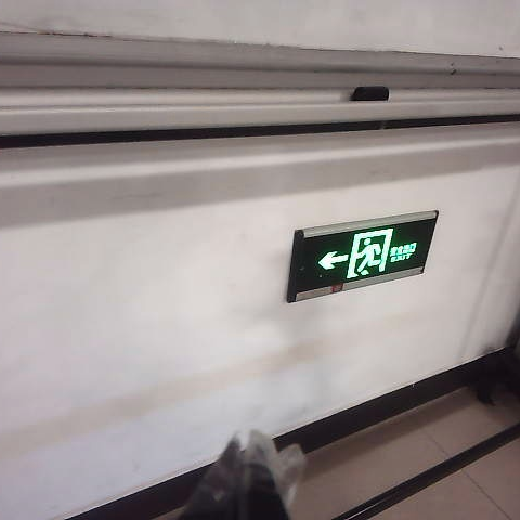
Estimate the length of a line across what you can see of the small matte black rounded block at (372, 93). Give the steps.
Real size ≈ 3.6 cm
Edge pixels: (352, 93), (389, 93)
Size in pixels = 389 − 352 = 37 px
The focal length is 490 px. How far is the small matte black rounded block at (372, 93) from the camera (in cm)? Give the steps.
Depth = focal length × real size ÷ size in pixels = 490 × 3.6 ÷ 37 = 47.7 cm
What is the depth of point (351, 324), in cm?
118.1
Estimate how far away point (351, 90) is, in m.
0.452
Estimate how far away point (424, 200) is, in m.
1.093
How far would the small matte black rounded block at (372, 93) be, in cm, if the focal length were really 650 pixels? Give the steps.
Depth = focal length × real size ÷ size in pixels = 650 × 3.6 ÷ 37 = 63.2 cm
